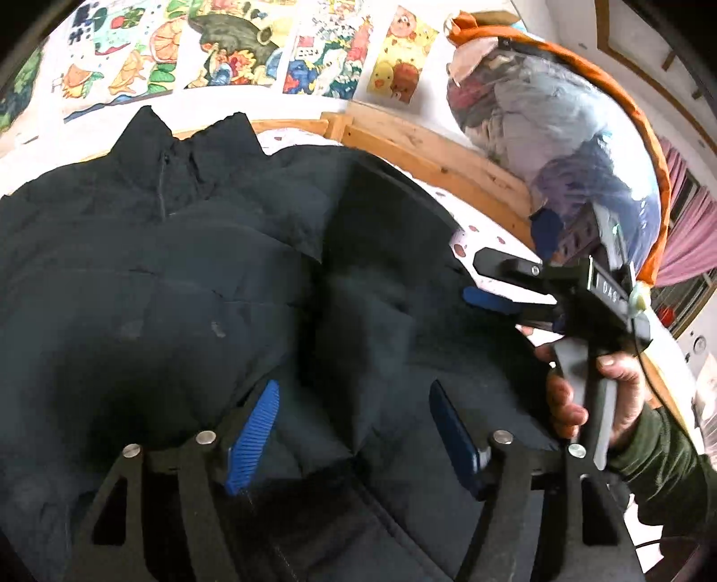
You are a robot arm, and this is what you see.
Q: Estimate the distance from the camera to the spot at (x=571, y=214). In mm, please.
A: 338
Q: Give the depth of the spot at (x=166, y=138) relative to the camera. In mm, please.
A: 251
Q: Judging from the image, how far is the spot at (x=467, y=248) from the spot at (x=522, y=334), in mm?
A: 162
